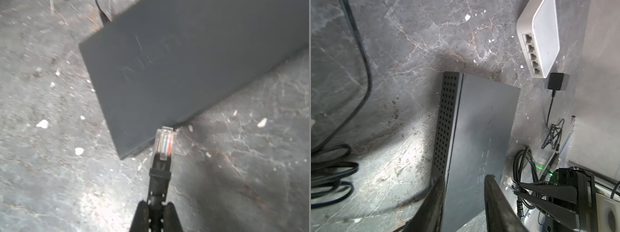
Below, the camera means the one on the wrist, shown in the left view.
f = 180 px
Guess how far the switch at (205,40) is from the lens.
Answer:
About 121 mm.
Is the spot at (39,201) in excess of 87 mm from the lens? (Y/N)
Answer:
Y.
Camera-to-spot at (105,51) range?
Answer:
Estimated at 146 mm.
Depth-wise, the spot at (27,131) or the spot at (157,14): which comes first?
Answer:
Looks like the spot at (157,14).
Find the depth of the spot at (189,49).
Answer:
Roughly 123 mm from the viewpoint.
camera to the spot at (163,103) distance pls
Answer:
Roughly 120 mm.
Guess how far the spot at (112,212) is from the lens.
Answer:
The depth is 140 mm.
